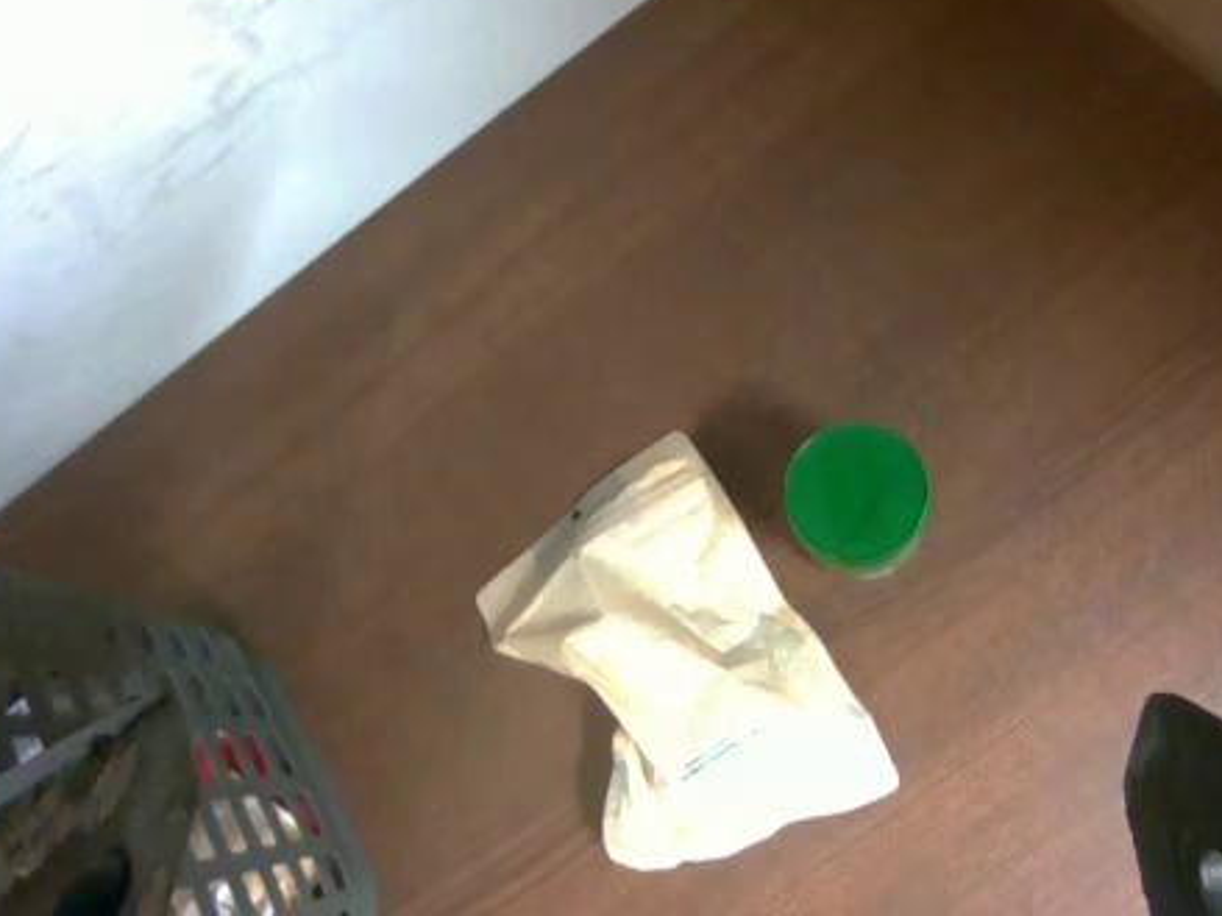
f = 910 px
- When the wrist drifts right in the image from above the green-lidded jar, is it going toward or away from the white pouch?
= away from
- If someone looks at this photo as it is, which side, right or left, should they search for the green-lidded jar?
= right
